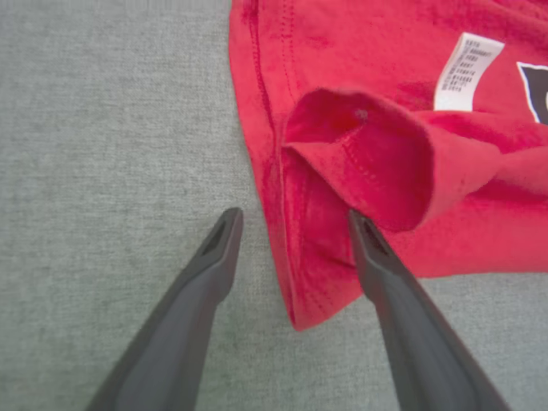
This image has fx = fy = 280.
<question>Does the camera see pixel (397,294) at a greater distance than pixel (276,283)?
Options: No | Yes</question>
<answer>No</answer>
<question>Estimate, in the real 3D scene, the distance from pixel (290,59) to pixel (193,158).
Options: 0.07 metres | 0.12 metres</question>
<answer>0.07 metres</answer>
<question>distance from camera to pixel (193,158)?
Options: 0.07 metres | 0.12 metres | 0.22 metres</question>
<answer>0.12 metres</answer>
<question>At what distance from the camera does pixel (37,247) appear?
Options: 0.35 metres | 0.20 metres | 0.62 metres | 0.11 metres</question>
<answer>0.11 metres</answer>
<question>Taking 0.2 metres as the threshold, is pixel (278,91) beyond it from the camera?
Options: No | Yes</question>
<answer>No</answer>
